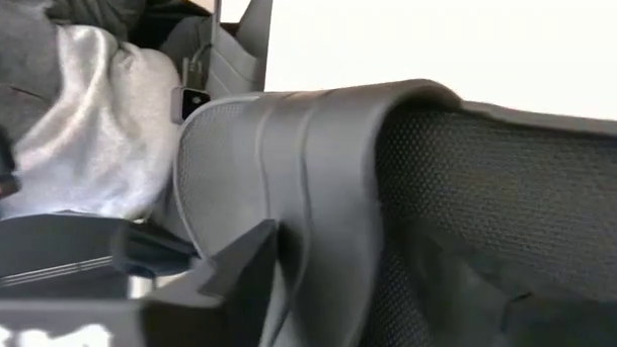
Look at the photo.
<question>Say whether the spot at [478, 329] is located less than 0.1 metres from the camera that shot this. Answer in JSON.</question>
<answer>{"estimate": true}</answer>
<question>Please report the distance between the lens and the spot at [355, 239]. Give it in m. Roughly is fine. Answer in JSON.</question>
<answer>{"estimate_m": 0.09}</answer>
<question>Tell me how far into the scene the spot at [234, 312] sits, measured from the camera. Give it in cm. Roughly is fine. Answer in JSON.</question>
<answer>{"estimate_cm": 6}</answer>
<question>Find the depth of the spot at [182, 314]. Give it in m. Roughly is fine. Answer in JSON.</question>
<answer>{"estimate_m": 0.04}</answer>
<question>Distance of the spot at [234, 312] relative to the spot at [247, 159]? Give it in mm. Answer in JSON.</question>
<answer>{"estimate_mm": 66}</answer>
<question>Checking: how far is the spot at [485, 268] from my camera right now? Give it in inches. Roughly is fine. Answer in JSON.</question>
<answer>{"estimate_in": 3}</answer>
